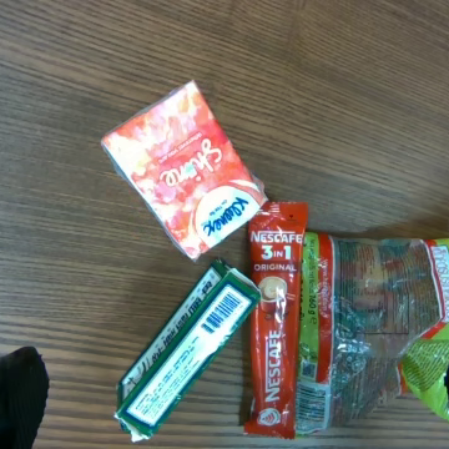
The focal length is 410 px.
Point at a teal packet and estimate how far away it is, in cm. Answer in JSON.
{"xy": [218, 304], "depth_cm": 21.0}
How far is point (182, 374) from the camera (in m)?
0.211
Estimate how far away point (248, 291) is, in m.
0.214
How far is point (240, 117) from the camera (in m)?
0.228
